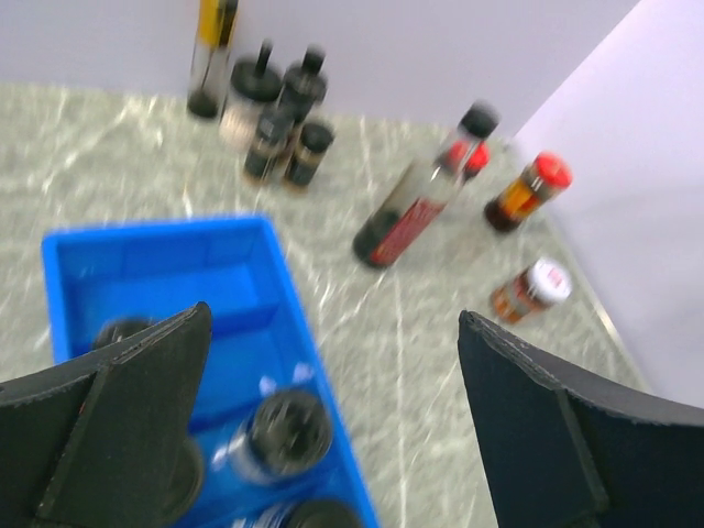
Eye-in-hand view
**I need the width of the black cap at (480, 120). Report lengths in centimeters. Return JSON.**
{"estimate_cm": 3.0}

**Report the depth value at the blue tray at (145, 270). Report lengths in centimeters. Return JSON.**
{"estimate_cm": 43.4}

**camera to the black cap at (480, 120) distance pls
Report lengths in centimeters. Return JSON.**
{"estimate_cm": 39.7}

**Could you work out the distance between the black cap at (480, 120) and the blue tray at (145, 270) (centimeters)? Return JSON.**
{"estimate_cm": 35.7}

